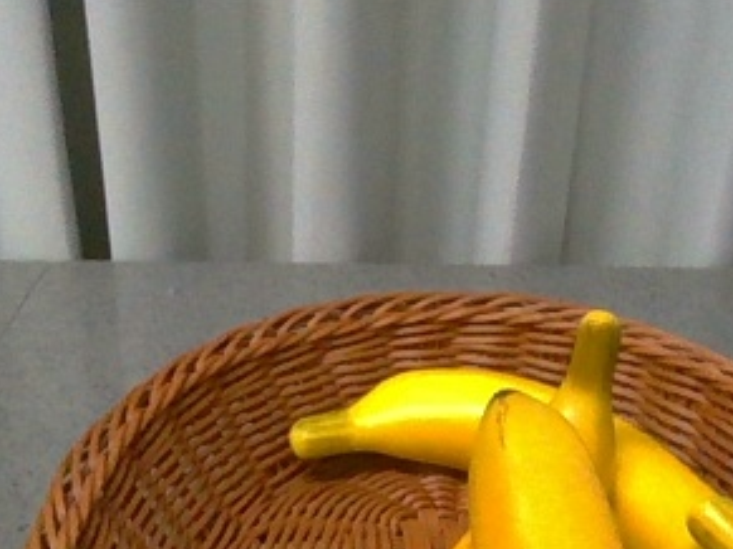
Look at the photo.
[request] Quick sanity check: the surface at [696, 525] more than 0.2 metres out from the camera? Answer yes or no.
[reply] yes
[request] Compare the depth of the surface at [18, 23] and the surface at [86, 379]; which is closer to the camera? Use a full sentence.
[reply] Out of the surface at [18, 23] and the surface at [86, 379], closest to the camera is the surface at [86, 379].
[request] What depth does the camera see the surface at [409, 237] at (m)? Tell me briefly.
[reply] The scene depth at the surface at [409, 237] is 0.657 metres.
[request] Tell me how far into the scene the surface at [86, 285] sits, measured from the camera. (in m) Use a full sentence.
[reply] The distance from the camera to the surface at [86, 285] is 0.590 metres.
